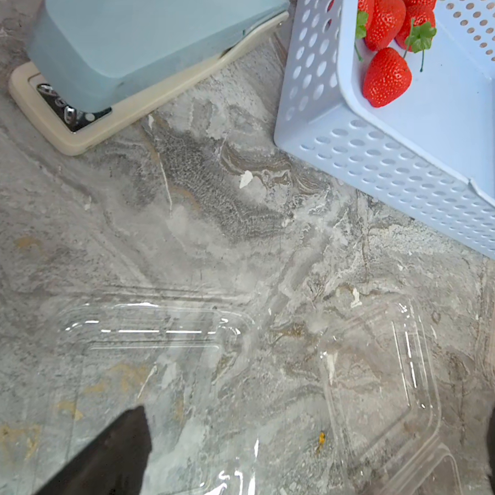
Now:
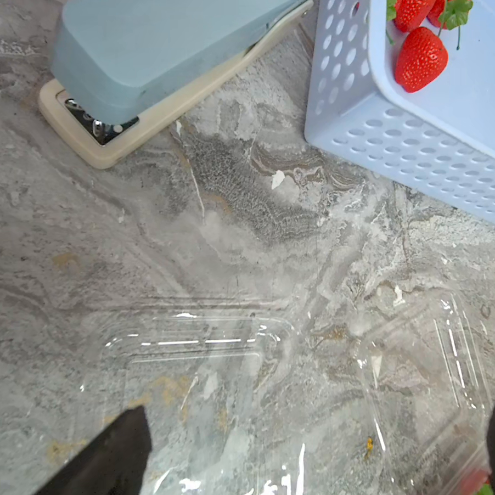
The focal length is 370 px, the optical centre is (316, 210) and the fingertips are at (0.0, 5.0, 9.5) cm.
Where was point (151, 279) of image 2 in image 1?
[114, 268]
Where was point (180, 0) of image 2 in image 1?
[161, 0]
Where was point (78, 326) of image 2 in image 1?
[37, 310]
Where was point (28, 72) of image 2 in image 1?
out of view
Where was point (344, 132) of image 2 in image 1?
[312, 139]
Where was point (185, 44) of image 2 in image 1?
[164, 42]
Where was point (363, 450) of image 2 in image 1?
[315, 444]
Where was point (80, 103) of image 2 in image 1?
[56, 90]
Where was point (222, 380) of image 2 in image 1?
[181, 370]
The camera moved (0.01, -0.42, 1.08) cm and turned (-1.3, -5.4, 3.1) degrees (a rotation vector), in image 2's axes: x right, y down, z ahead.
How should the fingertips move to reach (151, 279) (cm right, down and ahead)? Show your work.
In image 1: (114, 268)
Lens distortion: small
Without the rotation = (114, 268) rotated by (1.3, 5.4, -3.1) degrees = (161, 266)
Parallax in y = 266 − 279 = -13 px
Pixels from centre = 266 − 210 = 56 px
Depth = (focal length × move down − pixels from centre × move ahead) / parallax = (370 × (-0.42) − 56 × 1.08) / (-13) = (-155.4 − 60.48) / (-13) = -215.88 / (-13) = 16.6 cm
Right of the camera ≈ -7.4 cm
Down from the camera ≈ 2.9 cm
From the fingertips = (right, down, depth) − fingertips = (-7.4, 2.9, 16.6) − (0.0, 5.0, 9.5) = (-7.4, -2.1, 7.1) cm
Between the fingers? no
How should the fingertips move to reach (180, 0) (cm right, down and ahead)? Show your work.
In image 1: (161, 0)
Lens distortion: small
Without the rotation = (161, 0) rotated by (1.3, 5.4, -3.1) degrees = (188, 4)
Parallax in x = 188 − 180 = 8 px, too small to triangulate
Estimated depth ≈ 14.4 cm
Right of the camera ≈ -5.3 cm
Down from the camera ≈ -7.7 cm
From the fingertips = (right, down, depth) − fingertips = (-5.3, -7.7, 14.4) − (0.0, 5.0, 9.5) = (-5.3, -12.7, 4.9) cm
Between the fingers? no
